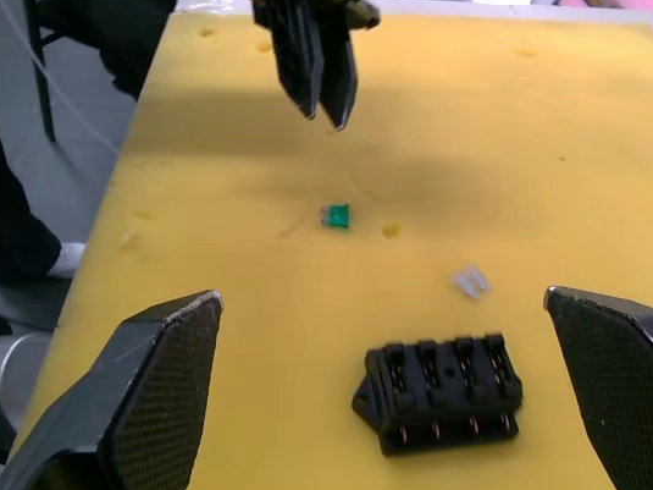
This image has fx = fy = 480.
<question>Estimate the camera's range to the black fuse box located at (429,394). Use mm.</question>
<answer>I'd estimate 209mm.</answer>
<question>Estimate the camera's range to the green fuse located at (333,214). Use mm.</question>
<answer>I'd estimate 305mm.</answer>
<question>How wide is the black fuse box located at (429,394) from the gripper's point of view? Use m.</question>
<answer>Best guess: 0.05m.</answer>
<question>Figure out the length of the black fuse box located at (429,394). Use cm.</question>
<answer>I make the black fuse box located at (429,394) about 8cm.</answer>
